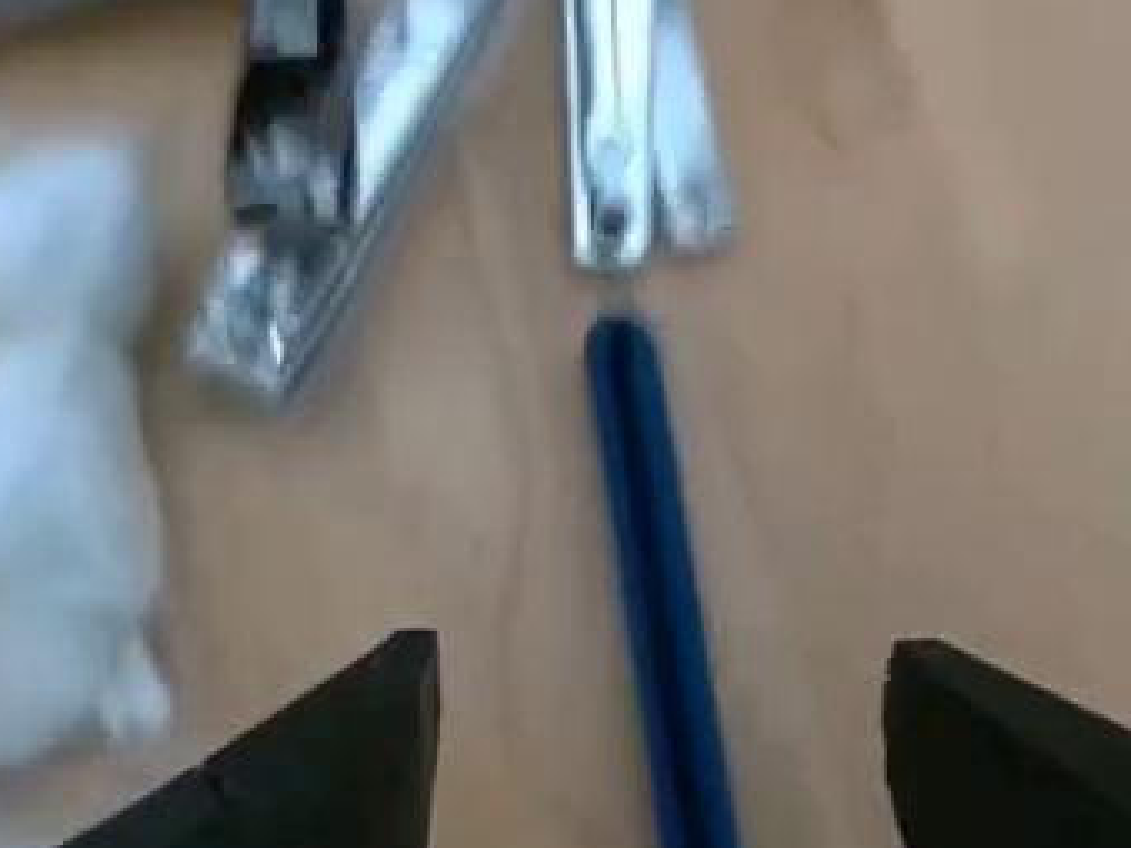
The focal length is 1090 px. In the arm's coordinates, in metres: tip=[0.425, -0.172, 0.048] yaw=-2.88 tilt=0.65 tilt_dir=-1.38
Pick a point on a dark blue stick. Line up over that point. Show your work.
Dark blue stick: pixel (665, 669)
Where the gripper would land: (614, 708)
Error right in the image ~ 0.005 m
Error up in the image ~ 0.005 m
Image right, in the arm's axes = (cos(yaw), sin(yaw)) = (cos(-2.88), sin(-2.88)) = (-0.966, -0.259)
Image up, in the arm's axes = (-sin(yaw), cos(yaw)) = (0.259, -0.966)
Move = error right * image right + error up * image up = 0.005 * (-0.966, -0.259) + 0.005 * (0.259, -0.966) = (-0.004, -0.006) m
Goal = tip + move = (0.425, -0.172) + (-0.004, -0.006) = (0.421, -0.178) m
Length of the move = sqrt((-0.004)**2 + (-0.006)**2) = 0.007 m
Lined up to begin with (within 0.02 m)? 0.007 < 0.02, so yes
